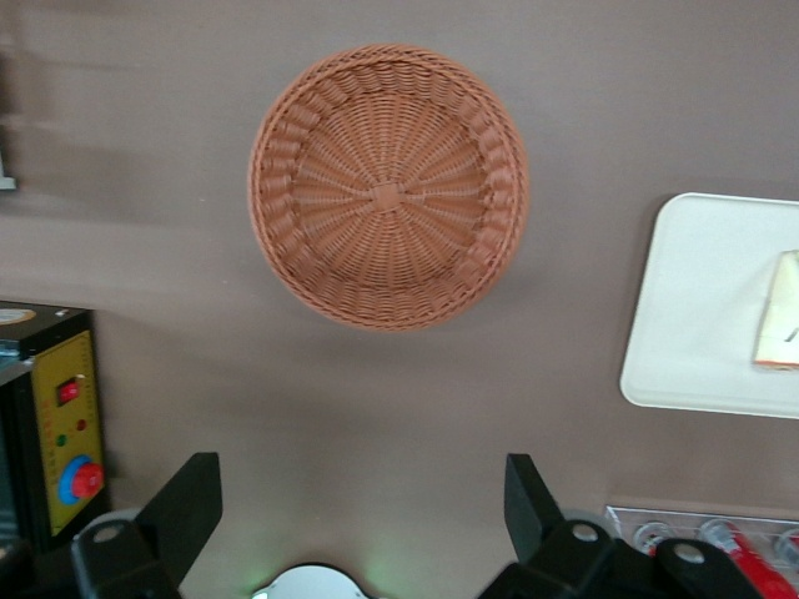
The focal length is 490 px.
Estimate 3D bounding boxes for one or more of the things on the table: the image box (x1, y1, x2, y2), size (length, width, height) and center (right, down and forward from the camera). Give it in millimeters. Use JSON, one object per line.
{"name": "brown wicker basket", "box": [250, 45, 528, 331], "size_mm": [286, 283, 55], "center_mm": [-12, -115, 536]}

